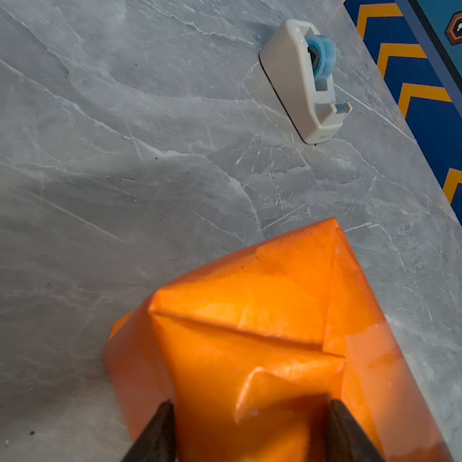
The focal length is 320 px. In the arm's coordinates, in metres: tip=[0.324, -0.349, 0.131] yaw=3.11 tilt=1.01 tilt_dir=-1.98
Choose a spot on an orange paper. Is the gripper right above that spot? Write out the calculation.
Orange paper: at (251, 315)
Where the gripper would land: (248, 422)
Offset right in the image: about -0.008 m
Offset up in the image: about 0.026 m
Image right, in the arm's axes = (cos(yaw), sin(yaw)) = (cos(3.11), sin(3.11)) = (-1.000, 0.032)
Image up, in the arm's axes = (-sin(yaw), cos(yaw)) = (-0.032, -1.000)
Move = offset right * image right + offset up * image up = -0.008 * (-1.000, 0.032) + 0.026 * (-0.032, -1.000) = (0.007, -0.026) m
Goal = tip + move = (0.324, -0.349) + (0.007, -0.026) = (0.331, -0.375) m
Length of the move = sqrt(0.007^2 + (-0.026)^2) = 0.027 m
Lined up (within 0.02 m)? 0.027 >= 0.02, so no
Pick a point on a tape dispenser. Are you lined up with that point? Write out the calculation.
Tape dispenser: at (304, 81)
Where the gripper would land: (248, 422)
Offset right in the image: about 0.114 m
Offset up in the image: about 0.289 m
Image right, in the arm's axes = (cos(yaw), sin(yaw)) = (cos(3.11), sin(3.11)) = (-1.000, 0.032)
Image up, in the arm's axes = (-sin(yaw), cos(yaw)) = (-0.032, -1.000)
Move = offset right * image right + offset up * image up = 0.114 * (-1.000, 0.032) + 0.289 * (-0.032, -1.000) = (-0.123, -0.285) m
Goal = tip + move = (0.324, -0.349) + (-0.123, -0.285) = (0.201, -0.634) m
Length of the move = sqrt((-0.123)^2 + (-0.285)^2) = 0.310 m
Lined up (within 0.02 m)? 0.310 >= 0.02, so no
